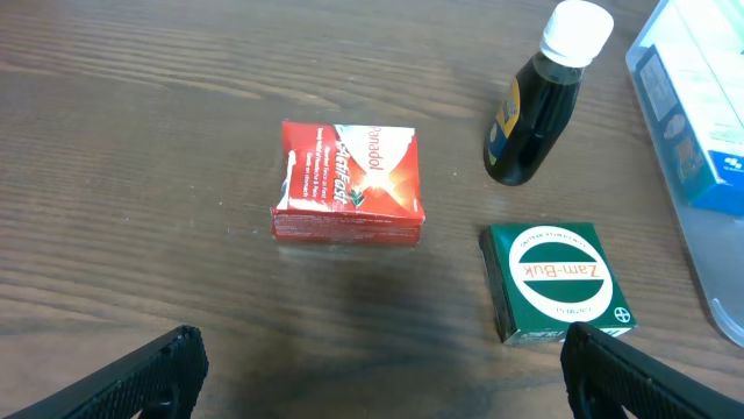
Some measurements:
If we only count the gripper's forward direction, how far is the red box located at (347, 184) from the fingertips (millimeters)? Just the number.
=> 128
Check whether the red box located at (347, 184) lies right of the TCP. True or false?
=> False
